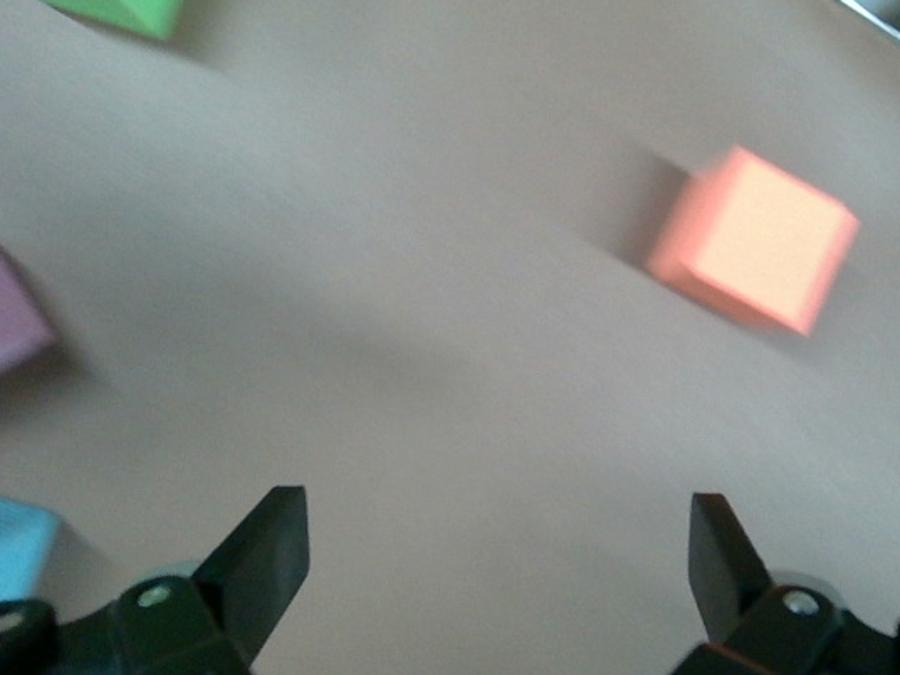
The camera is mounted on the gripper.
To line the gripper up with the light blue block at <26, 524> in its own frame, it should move 22.5 centimetres to the left and 6.1 centimetres down.
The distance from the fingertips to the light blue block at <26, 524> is 26.4 centimetres.
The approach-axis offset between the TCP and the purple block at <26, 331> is 13.8 centimetres.
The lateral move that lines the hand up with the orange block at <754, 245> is 10.3 centimetres to the right.
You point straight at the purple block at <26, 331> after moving 22.9 centimetres to the left and 2.6 centimetres up.
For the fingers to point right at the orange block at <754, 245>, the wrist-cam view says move up.
